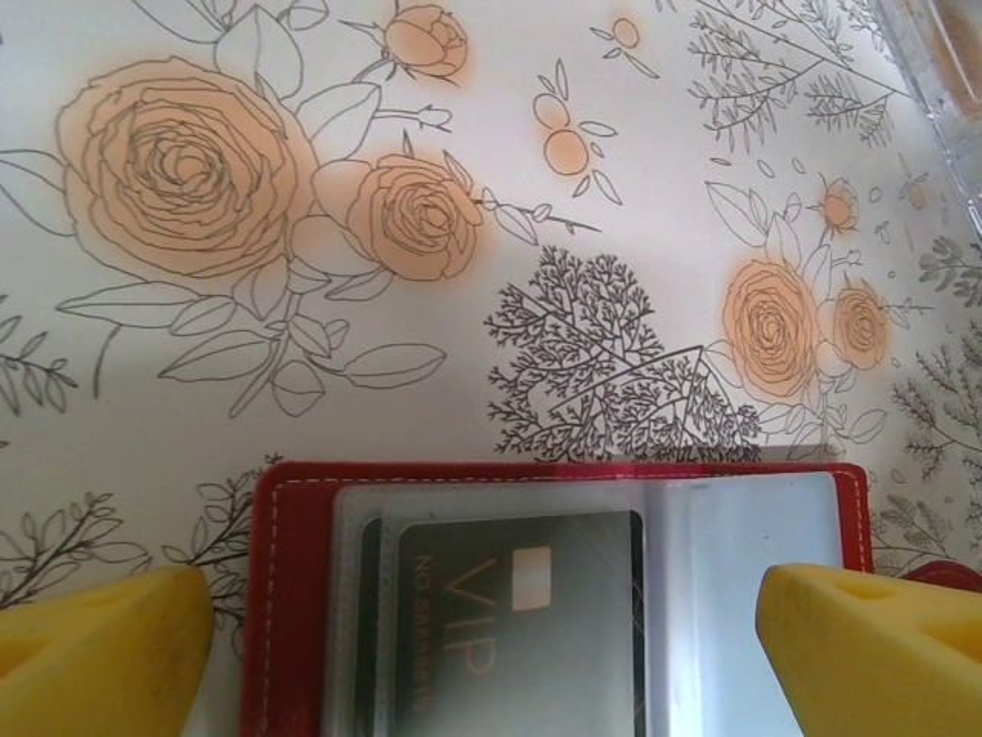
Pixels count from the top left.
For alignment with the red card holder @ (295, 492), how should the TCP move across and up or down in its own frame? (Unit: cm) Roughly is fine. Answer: left: 3 centimetres, up: 1 centimetre
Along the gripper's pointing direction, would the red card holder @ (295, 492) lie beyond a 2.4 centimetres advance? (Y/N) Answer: N
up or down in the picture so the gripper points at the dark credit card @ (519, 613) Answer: down
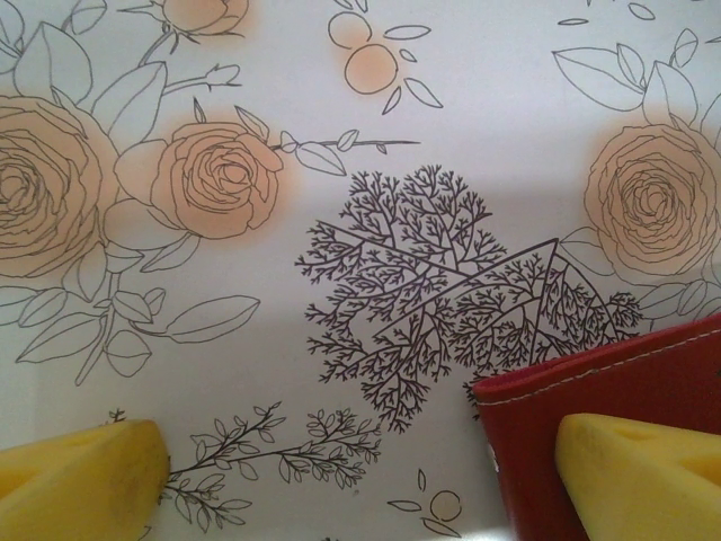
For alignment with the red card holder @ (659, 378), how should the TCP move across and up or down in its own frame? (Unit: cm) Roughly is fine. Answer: right: 6 centimetres, up: 1 centimetre
